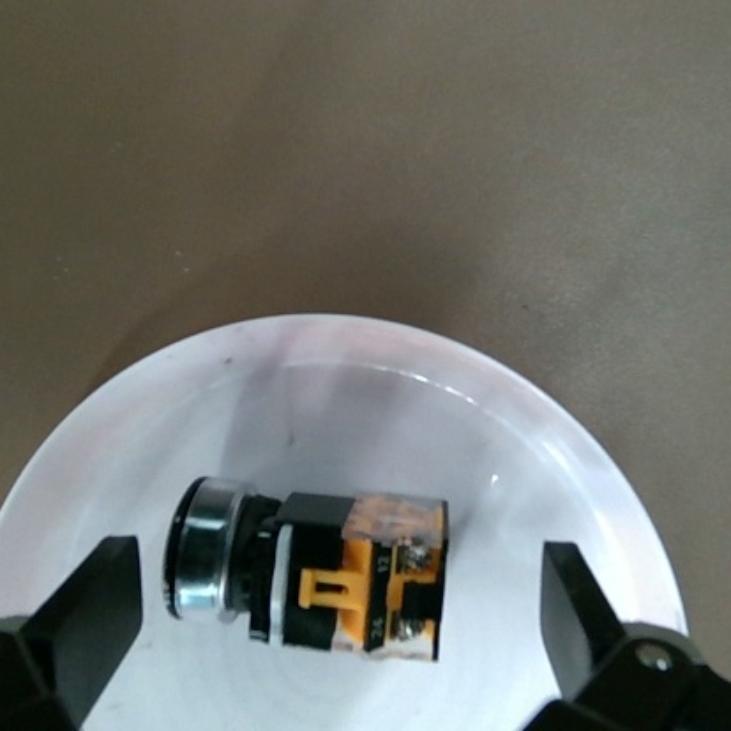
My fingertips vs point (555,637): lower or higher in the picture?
higher
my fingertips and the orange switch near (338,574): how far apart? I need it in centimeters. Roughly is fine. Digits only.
1
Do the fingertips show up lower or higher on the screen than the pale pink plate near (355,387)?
lower
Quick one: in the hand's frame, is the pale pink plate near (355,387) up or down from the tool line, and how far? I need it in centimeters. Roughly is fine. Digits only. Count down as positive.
-4
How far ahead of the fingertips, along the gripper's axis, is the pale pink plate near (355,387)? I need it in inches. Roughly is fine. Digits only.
1
